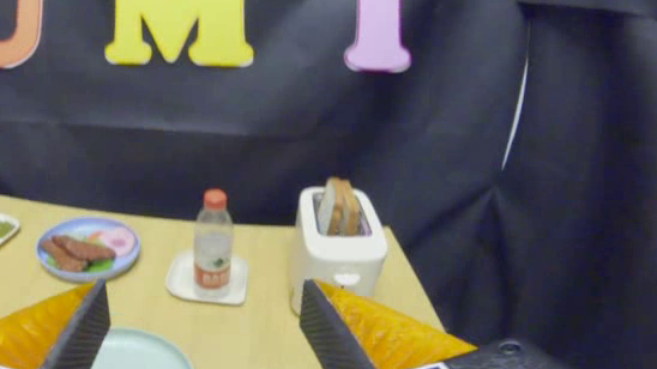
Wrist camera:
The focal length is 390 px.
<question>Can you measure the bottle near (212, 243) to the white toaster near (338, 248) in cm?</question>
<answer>18.4</answer>
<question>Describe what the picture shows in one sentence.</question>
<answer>A gripper with orange fingers reaches over a light wooden table holding a plate of food, a bottle on a small white dish and a white toaster with bread in it, in front of a dark cloth with colourful letters.</answer>
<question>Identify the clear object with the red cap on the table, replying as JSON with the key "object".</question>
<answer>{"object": "bottle"}</answer>
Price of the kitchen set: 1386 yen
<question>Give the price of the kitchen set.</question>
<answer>1386 yen</answer>
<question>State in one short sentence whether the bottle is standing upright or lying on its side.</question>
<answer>The bottle is standing upright.</answer>
